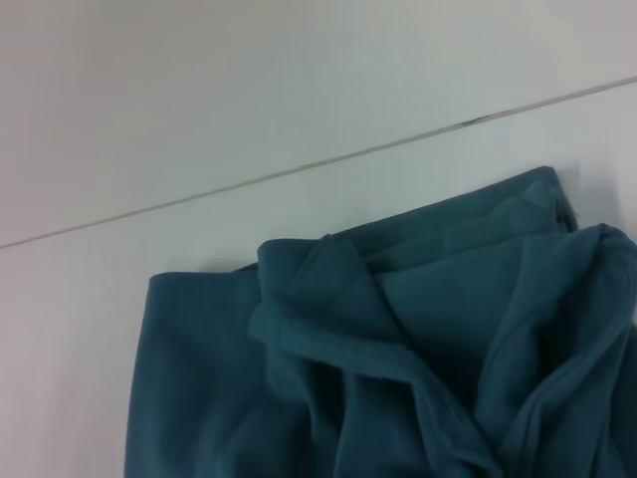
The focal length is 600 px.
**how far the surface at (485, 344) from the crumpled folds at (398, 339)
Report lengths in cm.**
4.1 cm.

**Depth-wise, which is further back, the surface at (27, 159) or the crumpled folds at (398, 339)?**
The surface at (27, 159).

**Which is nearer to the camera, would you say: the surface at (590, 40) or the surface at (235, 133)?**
The surface at (590, 40).

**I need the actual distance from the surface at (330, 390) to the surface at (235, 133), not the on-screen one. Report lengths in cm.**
22.2 cm.

